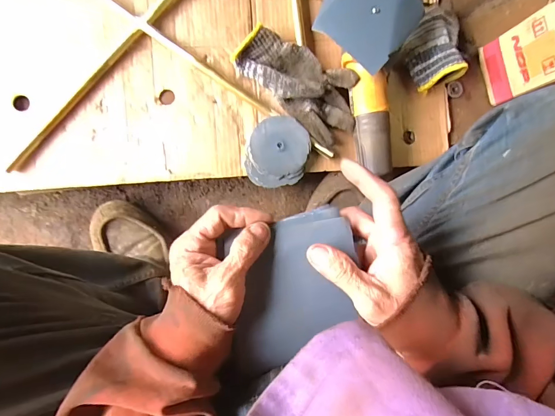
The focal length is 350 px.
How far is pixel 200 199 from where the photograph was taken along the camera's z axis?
2.021ft

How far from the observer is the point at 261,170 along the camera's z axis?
0.570m

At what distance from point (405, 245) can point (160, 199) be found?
450 mm

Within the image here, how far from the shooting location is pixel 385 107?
0.535 meters

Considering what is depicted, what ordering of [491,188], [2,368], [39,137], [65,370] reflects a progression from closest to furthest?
1. [2,368]
2. [65,370]
3. [491,188]
4. [39,137]

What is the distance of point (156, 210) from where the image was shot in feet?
1.981

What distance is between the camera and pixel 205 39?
1.828 feet

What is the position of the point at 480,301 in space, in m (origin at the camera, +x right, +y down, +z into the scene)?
(0.168, 0.078, 0.288)

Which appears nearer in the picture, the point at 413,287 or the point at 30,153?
the point at 413,287

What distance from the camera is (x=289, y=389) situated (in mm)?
215

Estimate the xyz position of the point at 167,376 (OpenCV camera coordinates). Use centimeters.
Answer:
(-8.4, 12.9, 26.5)

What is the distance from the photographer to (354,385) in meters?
0.182

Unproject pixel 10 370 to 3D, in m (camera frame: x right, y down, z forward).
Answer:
(-0.199, 0.121, 0.258)

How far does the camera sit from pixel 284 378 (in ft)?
0.714

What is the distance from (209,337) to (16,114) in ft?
1.620

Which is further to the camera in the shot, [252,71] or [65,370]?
[252,71]

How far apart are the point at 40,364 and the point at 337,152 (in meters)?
0.478

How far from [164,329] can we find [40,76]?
0.480 meters

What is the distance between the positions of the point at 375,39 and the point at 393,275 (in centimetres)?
37.5

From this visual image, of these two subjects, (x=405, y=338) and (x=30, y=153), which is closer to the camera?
(x=405, y=338)

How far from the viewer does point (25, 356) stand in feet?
0.877

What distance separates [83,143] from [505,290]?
0.583 meters

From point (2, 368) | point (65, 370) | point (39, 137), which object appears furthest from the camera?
point (39, 137)
